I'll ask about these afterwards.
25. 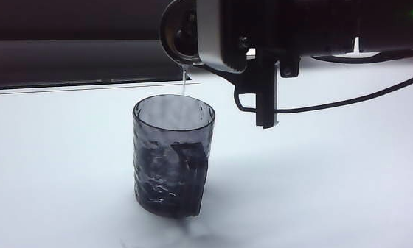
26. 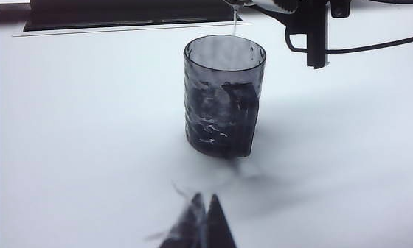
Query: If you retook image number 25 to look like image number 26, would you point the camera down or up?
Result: down
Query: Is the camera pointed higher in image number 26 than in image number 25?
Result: no
